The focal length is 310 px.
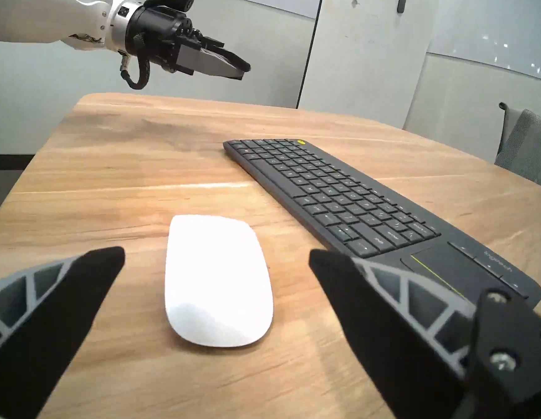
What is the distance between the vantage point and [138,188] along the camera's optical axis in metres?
0.260

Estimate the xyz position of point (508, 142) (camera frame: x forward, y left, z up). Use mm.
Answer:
(891, -740, 190)

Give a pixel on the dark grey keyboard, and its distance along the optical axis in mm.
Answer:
(361,200), 303 mm

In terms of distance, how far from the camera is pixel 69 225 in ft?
0.620

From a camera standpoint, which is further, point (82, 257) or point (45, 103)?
point (45, 103)

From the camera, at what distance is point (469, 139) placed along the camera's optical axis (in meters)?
2.515

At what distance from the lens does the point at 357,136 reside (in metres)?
0.717

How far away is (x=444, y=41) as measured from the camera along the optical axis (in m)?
2.540

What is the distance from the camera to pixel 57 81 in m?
1.497

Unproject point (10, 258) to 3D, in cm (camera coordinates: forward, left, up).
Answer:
(14.7, 14.9, -3.3)

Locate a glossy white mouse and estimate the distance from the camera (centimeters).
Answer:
(216, 280), 17.0 centimeters

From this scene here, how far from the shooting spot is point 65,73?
1498 millimetres

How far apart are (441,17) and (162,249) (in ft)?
10.976

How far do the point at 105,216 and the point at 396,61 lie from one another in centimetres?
273.9

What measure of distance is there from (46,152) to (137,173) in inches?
4.25

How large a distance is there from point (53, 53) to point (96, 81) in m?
0.297

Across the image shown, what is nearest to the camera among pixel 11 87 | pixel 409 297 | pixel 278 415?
pixel 409 297

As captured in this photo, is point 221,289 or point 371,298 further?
point 221,289

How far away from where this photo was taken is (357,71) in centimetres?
224.0
